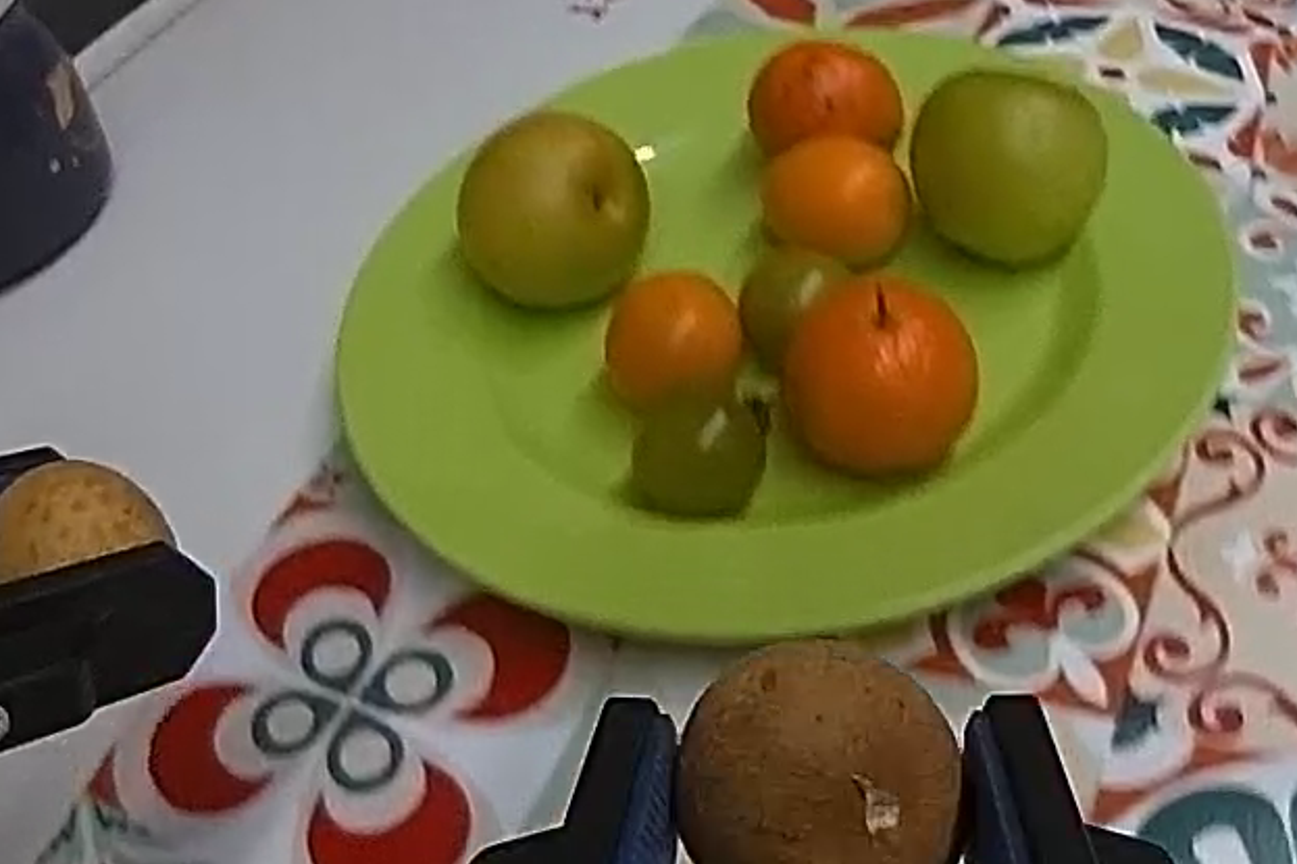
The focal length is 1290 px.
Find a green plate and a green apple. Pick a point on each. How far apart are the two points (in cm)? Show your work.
Green plate: pixel (481, 417), depth ≈ 29.4 cm
Green apple: pixel (550, 211), depth ≈ 29.8 cm
Gap across the image ≈ 5.1 cm
Depth gap = 29.8 − 29.4 = 0.4 cm
Total distance = √(gap across the image² + depth gap²) = √(5.1² + 0.4²) = 5.1 cm
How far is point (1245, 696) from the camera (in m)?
0.233
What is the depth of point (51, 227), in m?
0.378
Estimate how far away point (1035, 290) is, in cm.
31.2
